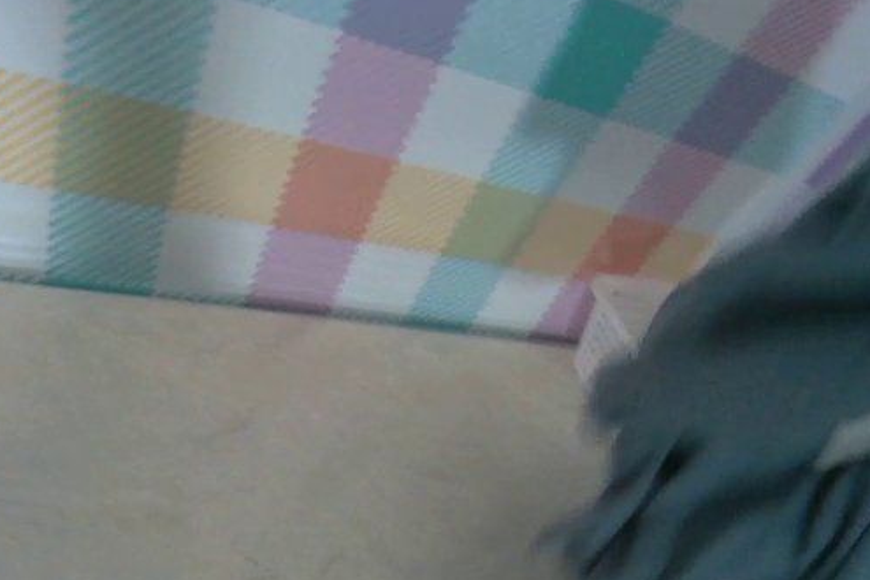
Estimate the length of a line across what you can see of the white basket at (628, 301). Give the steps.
Physical span ≈ 12.2 cm
Opposite edges: (578, 372), (635, 279)
Span in pixels = √((635 - 578)² + (372 - 279)²) = 109 px
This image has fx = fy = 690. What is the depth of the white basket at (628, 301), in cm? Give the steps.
Depth = focal length · physical span / span in pixels = 690 · 12.2 / 109 = 77.2 cm
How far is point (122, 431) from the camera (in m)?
0.500
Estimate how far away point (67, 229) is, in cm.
55.0
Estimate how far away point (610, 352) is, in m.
0.711
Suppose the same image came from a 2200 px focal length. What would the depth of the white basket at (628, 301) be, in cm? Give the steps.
Depth = focal length · physical span / span in pixels = 2200 · 12.2 / 109 = 246.2 cm
